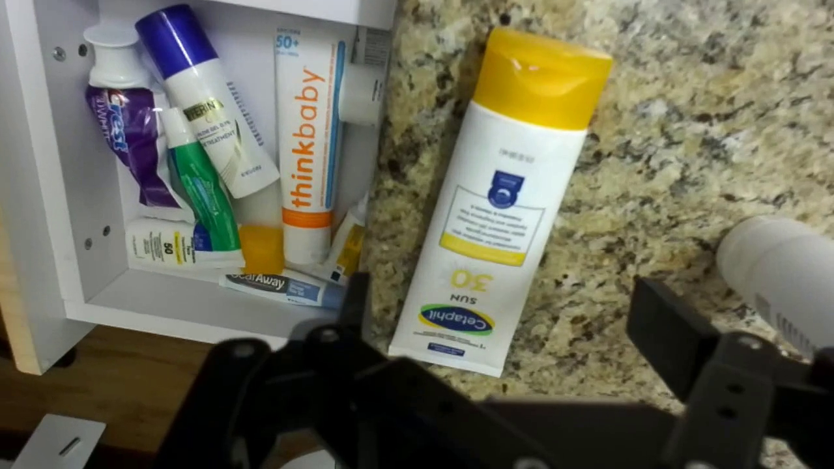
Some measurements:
Which of the open drawer @ (182, 303) and the tube @ (491, 221) is at the greater distance from the camera? The open drawer
What does the tube @ (491, 221) measure across? Round it. About 5 cm
